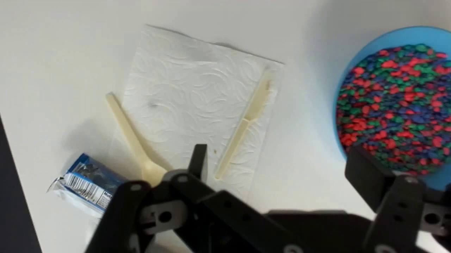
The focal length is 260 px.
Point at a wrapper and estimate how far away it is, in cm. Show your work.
Position in the image: (93, 184)
Opposite edges: (74, 205), (100, 163)
Size in pixels = √((100 − 74)² + (205 − 163)²) = 49 px
True size ≈ 6.0 cm
Depth = focal length × true size ÷ size in pixels = 260 × 6.0 ÷ 49 = 31.8 cm
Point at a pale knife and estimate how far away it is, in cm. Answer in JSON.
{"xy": [243, 124], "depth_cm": 32.1}
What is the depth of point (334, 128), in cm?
27.5
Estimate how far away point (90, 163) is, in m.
0.310
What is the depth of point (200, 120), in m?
0.319
